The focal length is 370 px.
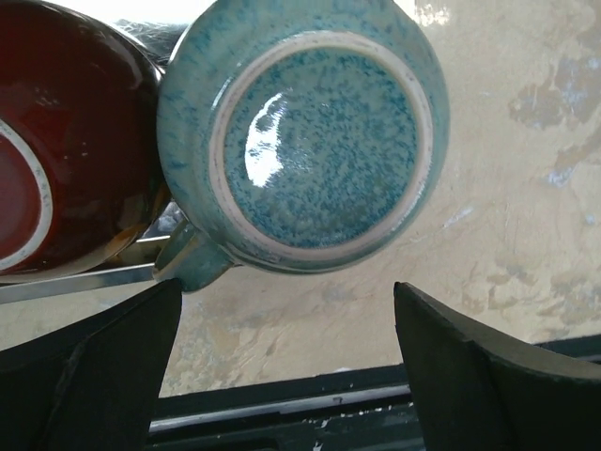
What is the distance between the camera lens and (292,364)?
0.258 metres

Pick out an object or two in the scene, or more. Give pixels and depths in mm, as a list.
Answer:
- teal speckled mug (319, 141): 110 mm
- dark red mug (56, 141): 107 mm

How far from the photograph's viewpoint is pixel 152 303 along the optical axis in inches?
4.70

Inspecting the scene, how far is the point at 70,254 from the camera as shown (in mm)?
123

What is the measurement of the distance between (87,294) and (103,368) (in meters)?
0.143

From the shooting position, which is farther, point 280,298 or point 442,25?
point 280,298

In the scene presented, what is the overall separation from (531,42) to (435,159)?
0.443ft

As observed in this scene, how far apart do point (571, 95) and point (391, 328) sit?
184mm

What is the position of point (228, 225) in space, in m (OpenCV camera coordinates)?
(-0.024, -0.001, 0.115)

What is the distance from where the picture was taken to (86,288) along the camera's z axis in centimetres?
20.5

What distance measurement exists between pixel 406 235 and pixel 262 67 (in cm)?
16.0

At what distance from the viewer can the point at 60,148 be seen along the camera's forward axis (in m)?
0.108

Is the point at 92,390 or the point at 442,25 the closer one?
the point at 92,390

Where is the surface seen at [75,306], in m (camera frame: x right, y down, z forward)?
(-0.135, 0.046, 0.212)

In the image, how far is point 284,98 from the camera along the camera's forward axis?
4.06 inches

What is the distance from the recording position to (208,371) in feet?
0.813

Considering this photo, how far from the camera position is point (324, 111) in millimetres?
107
